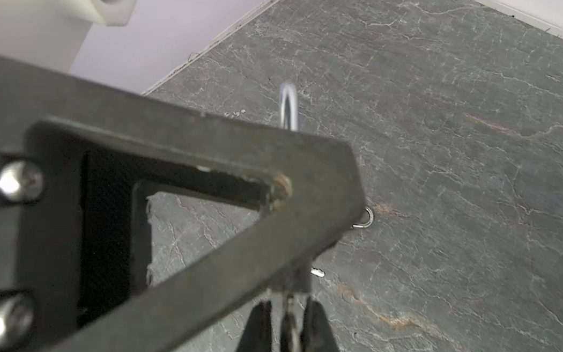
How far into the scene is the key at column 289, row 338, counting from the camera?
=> 84 mm
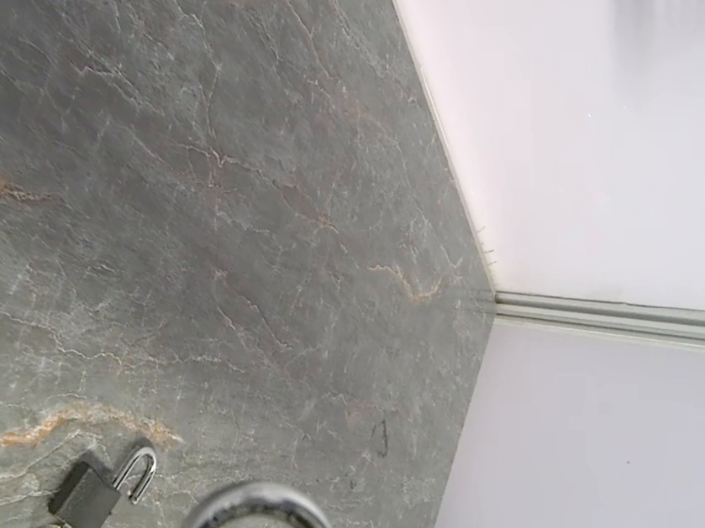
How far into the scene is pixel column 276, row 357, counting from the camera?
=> 423 mm
